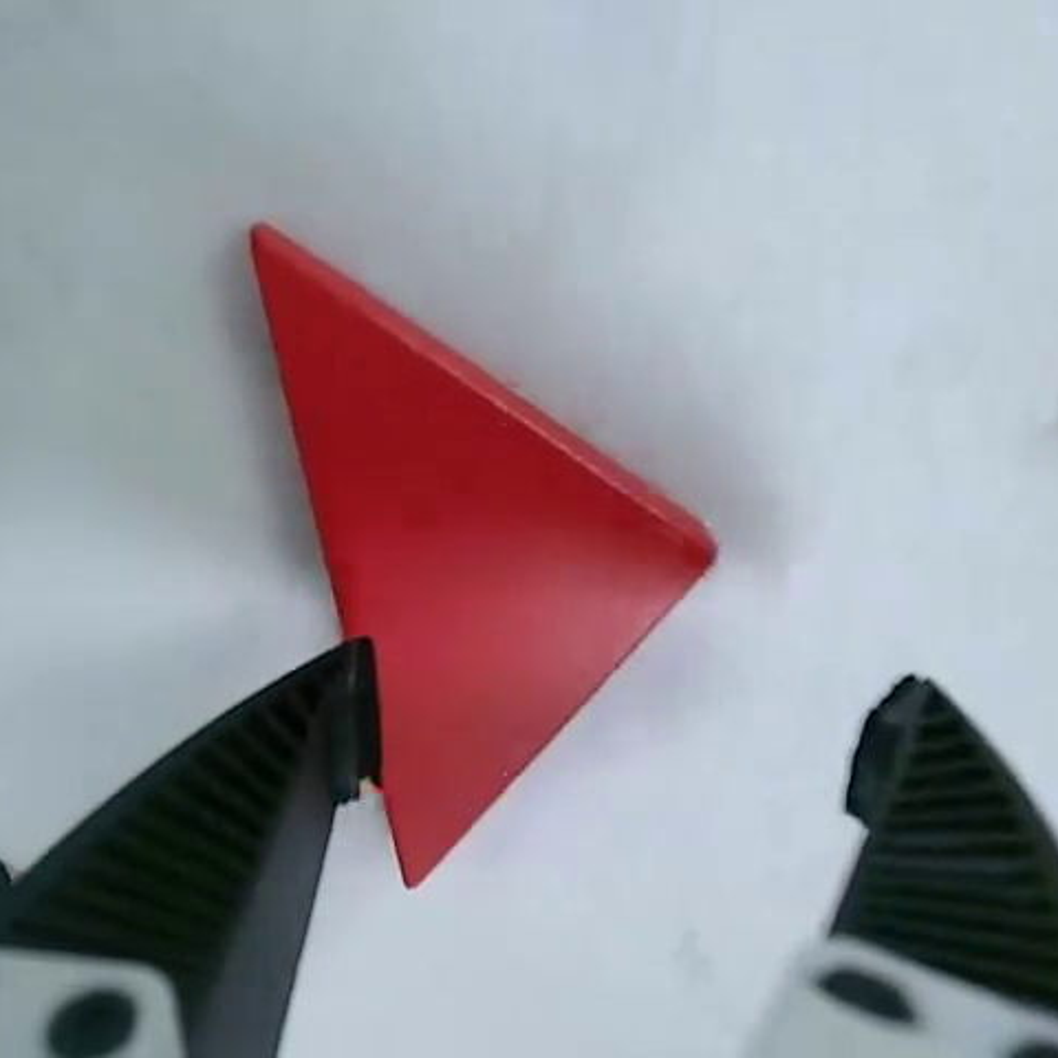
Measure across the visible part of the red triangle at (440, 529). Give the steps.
Actual size ~ 4.0 cm
Edge pixels: (325, 558), (637, 480)
Size in the image = sqrt((637 - 325)**2 + (558 - 480)**2) = 322 px
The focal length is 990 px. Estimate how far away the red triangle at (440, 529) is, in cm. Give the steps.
Distance from the camera = focal length * actual size / size in the image = 990 * 4.0 / 322 = 12.3 cm
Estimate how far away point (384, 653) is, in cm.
13.2
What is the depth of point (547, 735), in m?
0.136
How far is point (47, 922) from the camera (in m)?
0.082
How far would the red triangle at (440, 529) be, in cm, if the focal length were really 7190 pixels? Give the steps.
Distance from the camera = focal length * actual size / size in the image = 7190 * 4.0 / 322 = 89.3 cm
